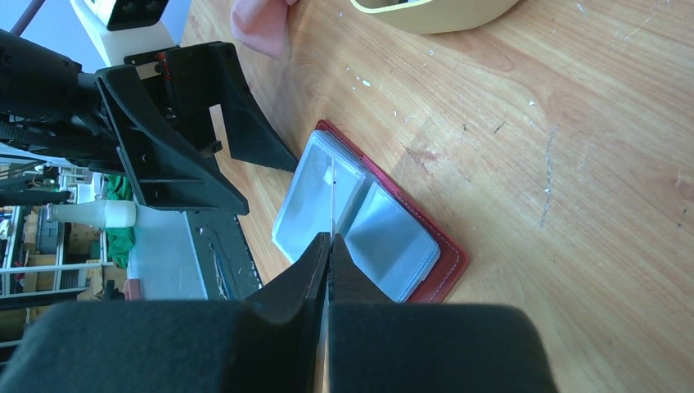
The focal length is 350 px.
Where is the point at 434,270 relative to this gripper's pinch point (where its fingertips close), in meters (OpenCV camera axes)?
(0.052, 0.019, 0.031)

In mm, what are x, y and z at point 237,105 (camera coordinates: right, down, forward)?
(-89, -75, 296)

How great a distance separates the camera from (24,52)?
0.795 ft

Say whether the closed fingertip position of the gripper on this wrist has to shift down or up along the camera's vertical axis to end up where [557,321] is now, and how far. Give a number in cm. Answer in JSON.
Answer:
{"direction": "down", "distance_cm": 3.2}

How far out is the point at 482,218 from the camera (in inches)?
6.74

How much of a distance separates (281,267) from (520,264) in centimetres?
20.9

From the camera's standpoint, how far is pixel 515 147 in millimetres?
161

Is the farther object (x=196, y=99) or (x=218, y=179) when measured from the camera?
(x=196, y=99)

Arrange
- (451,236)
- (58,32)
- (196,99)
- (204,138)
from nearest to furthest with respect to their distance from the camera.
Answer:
(451,236), (196,99), (204,138), (58,32)

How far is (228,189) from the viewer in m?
0.243

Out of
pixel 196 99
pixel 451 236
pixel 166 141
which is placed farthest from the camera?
pixel 196 99

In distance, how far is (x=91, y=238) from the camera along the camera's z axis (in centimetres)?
375.5

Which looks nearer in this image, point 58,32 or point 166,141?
point 166,141

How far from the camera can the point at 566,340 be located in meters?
0.139

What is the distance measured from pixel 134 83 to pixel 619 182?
0.873 feet

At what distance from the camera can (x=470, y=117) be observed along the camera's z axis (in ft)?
0.589

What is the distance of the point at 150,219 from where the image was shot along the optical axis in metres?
0.729

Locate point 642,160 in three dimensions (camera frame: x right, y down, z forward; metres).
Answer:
(0.107, -0.012, 0.125)

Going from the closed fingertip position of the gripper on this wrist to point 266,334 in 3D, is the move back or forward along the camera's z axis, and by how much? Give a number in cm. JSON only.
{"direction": "back", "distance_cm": 10.5}

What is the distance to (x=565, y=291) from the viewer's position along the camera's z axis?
0.464 feet

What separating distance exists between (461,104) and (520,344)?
17.1 centimetres

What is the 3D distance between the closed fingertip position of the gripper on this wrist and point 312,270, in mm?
50

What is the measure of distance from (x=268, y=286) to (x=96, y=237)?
4.571 m

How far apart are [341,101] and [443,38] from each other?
0.295 feet

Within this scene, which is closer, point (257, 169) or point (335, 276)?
point (335, 276)

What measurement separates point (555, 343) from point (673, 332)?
0.038 metres

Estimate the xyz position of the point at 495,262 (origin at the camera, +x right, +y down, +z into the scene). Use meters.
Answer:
(0.071, 0.032, 0.164)
